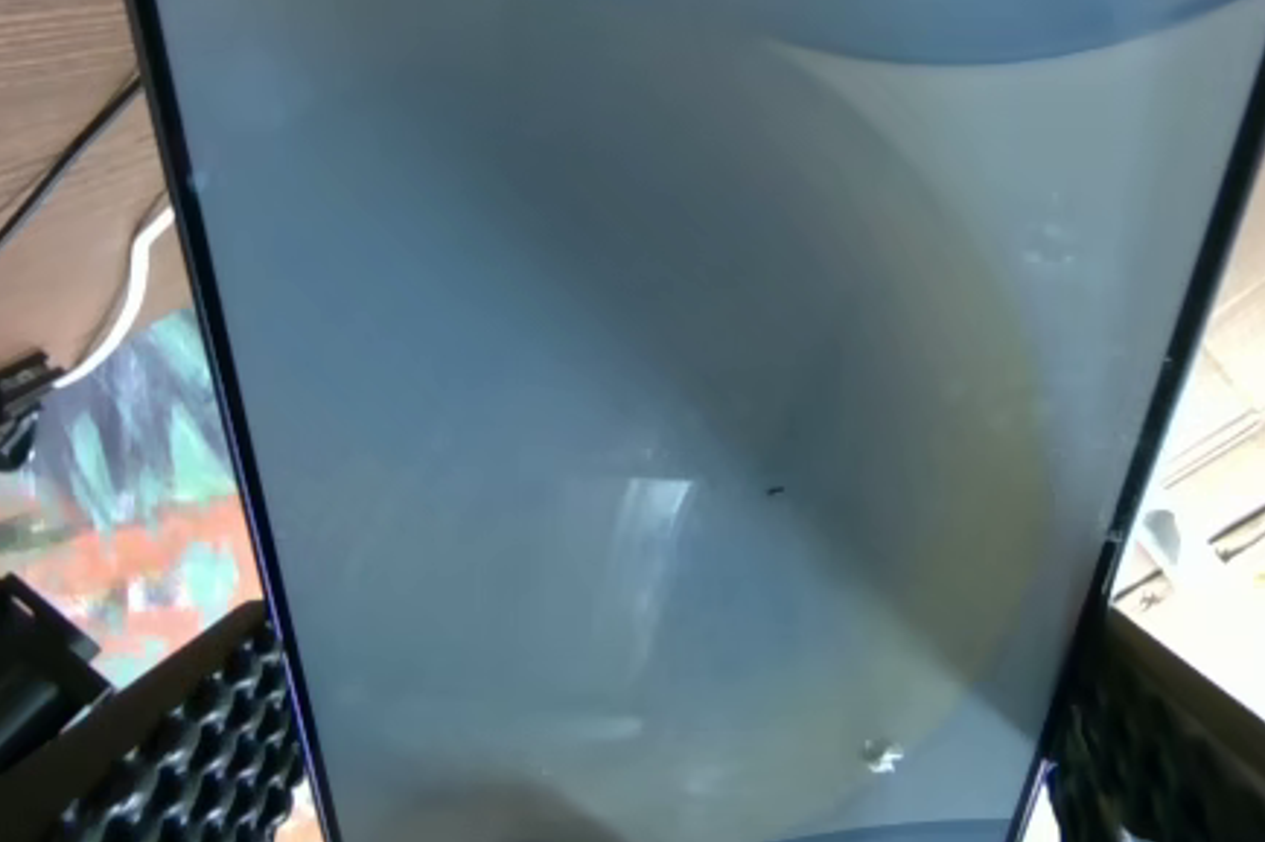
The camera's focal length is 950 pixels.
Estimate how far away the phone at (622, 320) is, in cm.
7.5
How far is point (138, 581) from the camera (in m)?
1.117
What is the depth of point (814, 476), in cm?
8.1
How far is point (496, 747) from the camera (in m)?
0.094
